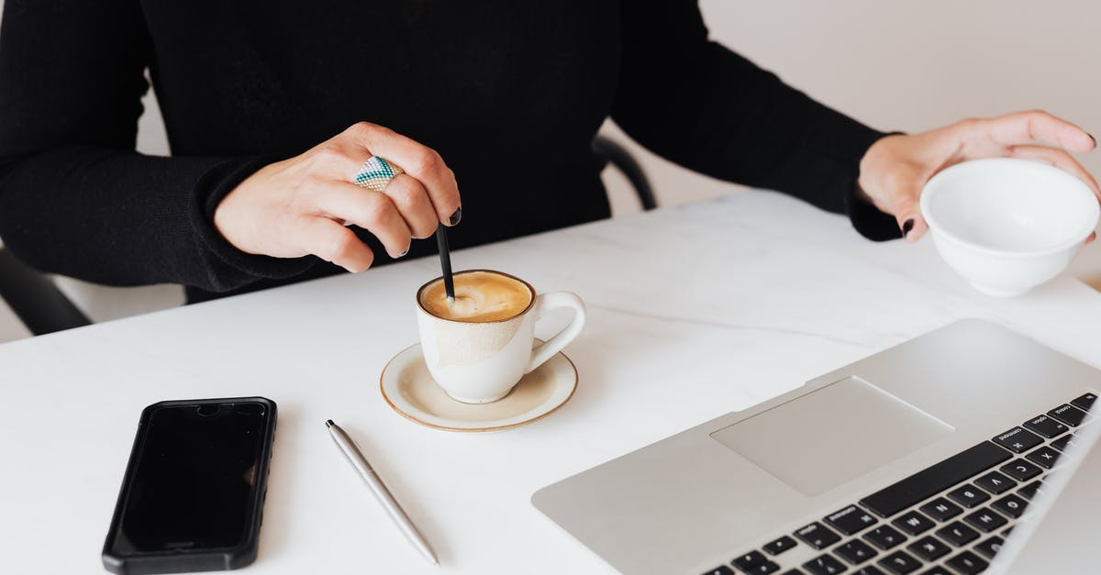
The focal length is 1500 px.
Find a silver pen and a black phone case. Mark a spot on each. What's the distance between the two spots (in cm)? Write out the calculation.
Silver pen: pixel (380, 491), depth ~ 87.7 cm
Black phone case: pixel (203, 555), depth ~ 81.3 cm
Gap in the image plane ~ 9.2 cm
Depth gap = 87.7 - 81.3 = 6.4 cm
Distance = sqrt(gap in the image plane**2 + depth gap**2) = sqrt(9.2**2 + 6.4**2) = 11.2 cm
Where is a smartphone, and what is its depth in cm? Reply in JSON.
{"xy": [194, 488], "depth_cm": 86.0}
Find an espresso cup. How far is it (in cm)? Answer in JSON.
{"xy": [486, 332], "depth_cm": 91.9}
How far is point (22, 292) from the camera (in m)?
1.256
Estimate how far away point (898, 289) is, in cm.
113.7
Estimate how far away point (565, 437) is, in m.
0.939
